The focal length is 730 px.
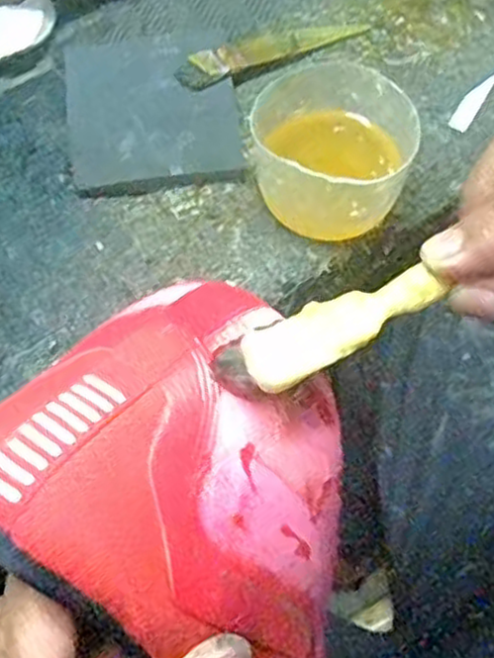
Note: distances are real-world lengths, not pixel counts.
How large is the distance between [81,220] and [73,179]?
0.031m

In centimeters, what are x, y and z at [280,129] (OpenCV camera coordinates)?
(2.2, -13.2, 47.4)

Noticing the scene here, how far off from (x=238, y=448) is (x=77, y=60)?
43.8cm

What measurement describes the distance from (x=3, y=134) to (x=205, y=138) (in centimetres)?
15.2

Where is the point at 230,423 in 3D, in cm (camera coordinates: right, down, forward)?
(-0.4, 2.2, 17.1)

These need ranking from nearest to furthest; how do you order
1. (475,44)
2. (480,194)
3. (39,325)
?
1. (480,194)
2. (39,325)
3. (475,44)

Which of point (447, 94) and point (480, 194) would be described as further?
point (447, 94)

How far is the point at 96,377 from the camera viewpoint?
16.8cm

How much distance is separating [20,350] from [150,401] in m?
0.328

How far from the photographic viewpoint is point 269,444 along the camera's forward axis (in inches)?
6.92

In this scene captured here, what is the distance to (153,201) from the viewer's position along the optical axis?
496 mm

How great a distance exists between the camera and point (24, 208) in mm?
505

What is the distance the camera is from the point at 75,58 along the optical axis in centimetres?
52.8

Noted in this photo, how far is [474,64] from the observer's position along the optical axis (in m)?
0.520

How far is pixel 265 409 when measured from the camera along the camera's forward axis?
0.176m

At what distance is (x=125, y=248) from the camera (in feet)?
1.593

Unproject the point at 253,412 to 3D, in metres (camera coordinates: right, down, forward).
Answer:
(0.002, 0.020, 0.174)

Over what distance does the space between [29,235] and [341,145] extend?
0.220 m

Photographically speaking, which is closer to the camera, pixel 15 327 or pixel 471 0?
pixel 15 327

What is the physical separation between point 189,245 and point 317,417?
307 millimetres

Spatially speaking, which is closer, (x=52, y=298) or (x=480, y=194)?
(x=480, y=194)

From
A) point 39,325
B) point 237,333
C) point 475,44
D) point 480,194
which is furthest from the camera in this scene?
point 475,44

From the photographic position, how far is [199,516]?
0.162 meters
